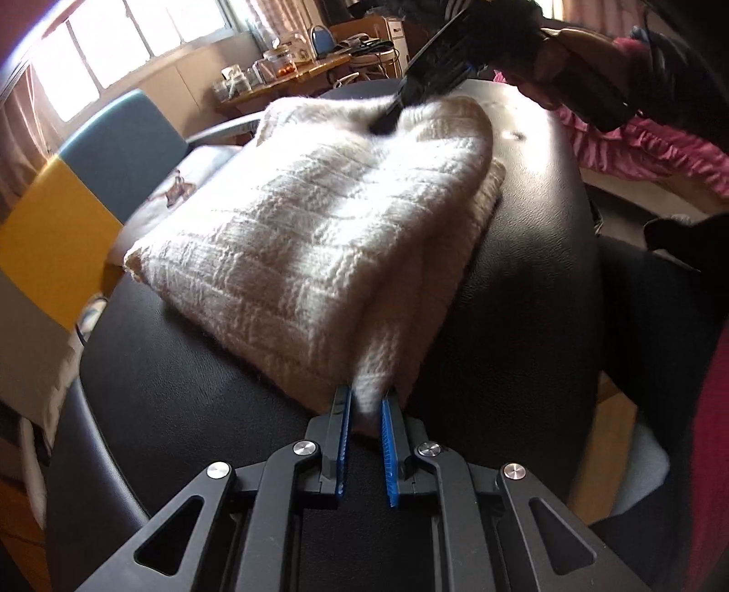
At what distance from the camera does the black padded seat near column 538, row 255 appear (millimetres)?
173
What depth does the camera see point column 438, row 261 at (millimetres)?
143
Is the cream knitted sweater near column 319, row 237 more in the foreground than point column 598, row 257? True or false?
true
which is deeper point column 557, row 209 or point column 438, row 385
point column 557, row 209
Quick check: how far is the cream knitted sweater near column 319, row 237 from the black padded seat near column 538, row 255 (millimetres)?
157
